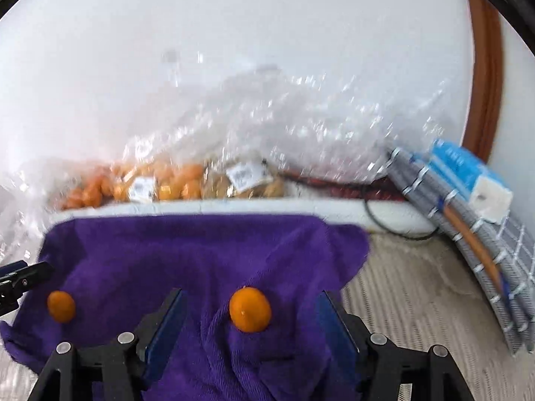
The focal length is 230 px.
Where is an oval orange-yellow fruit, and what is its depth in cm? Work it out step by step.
Location: (250, 312)
Edge pixels: (245, 287), (254, 332)
Size in the image = √((254 - 245)² + (332 - 287)²) = 46 px
Actual size ≈ 3.5 cm
Depth = focal length · actual size / size in the image = 230 · 3.5 / 46 = 17.5 cm
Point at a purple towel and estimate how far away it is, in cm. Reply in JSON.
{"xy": [269, 396], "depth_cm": 13.0}
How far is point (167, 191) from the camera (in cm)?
29.3
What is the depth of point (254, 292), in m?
0.17
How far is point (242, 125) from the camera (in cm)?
30.2
